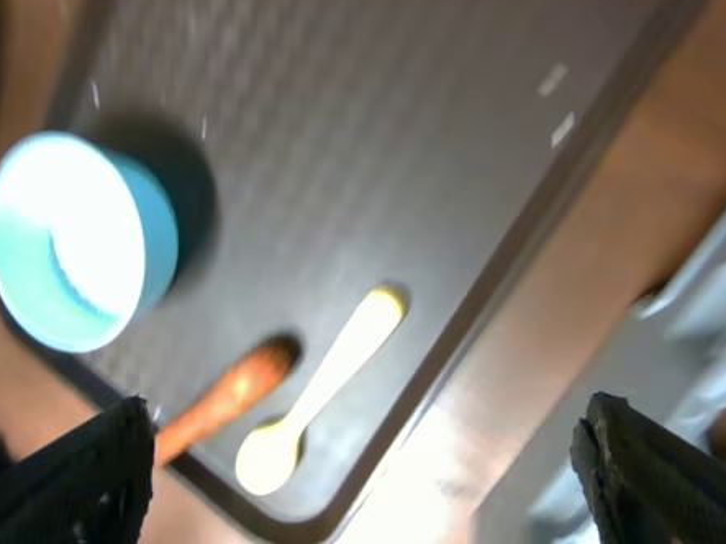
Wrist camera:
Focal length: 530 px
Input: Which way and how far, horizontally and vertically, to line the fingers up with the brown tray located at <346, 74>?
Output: 0.3 inches to the left, 1.5 inches up
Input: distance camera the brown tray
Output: around 11.1 inches
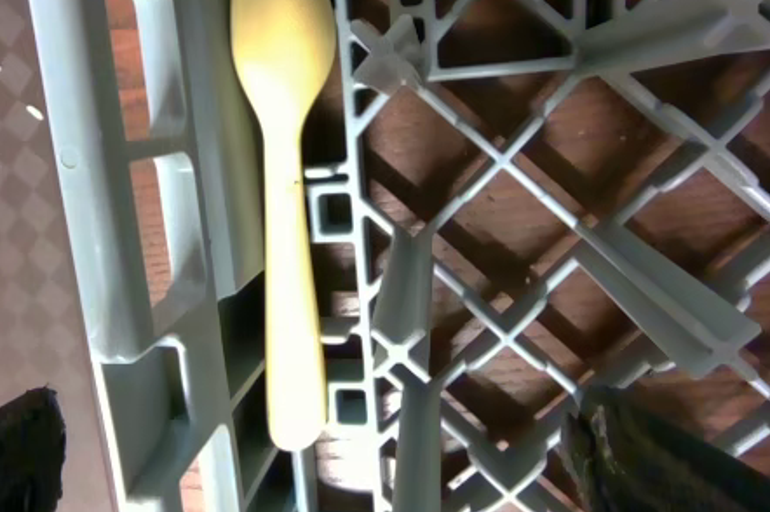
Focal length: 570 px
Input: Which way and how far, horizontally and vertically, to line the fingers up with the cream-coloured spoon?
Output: 0.3 inches to the left, 2.2 inches up
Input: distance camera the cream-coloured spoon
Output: around 5.9 inches
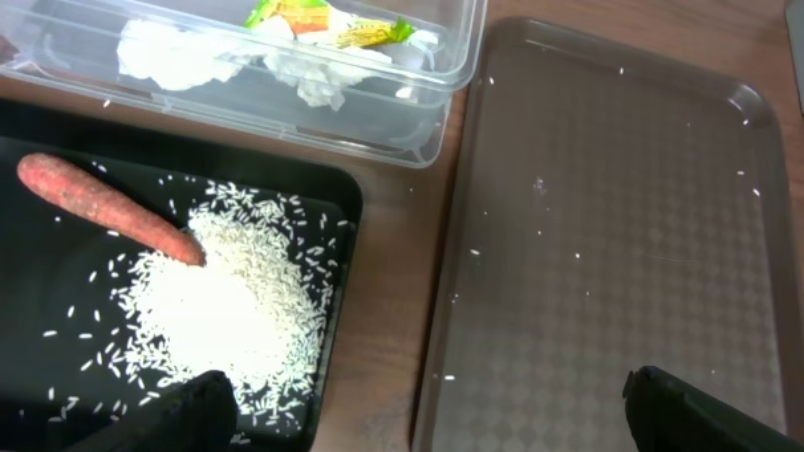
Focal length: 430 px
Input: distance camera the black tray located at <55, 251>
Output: around 10.8 inches
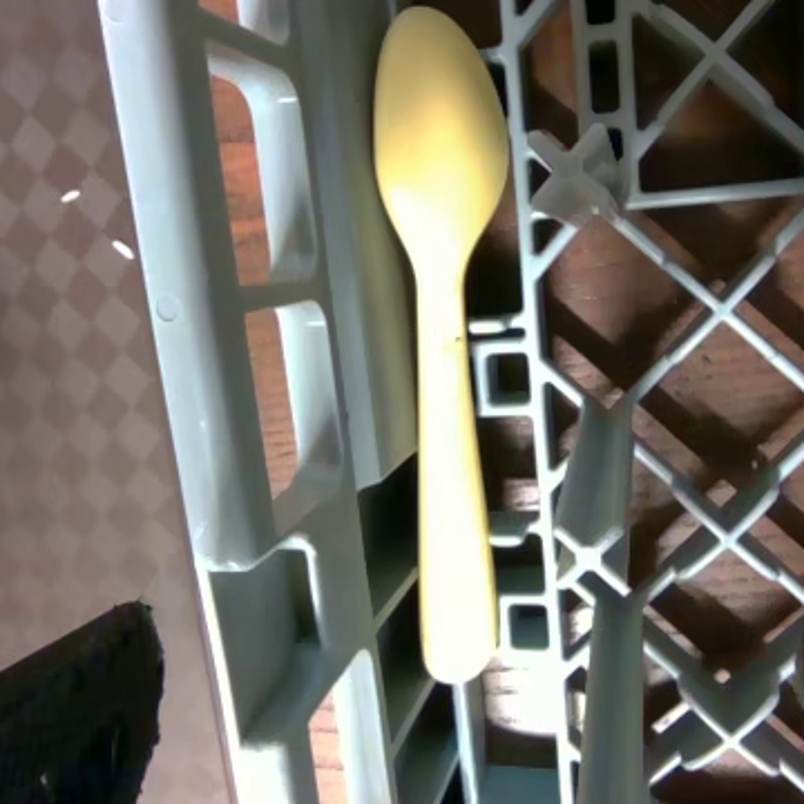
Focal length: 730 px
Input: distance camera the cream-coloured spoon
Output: around 5.9 inches
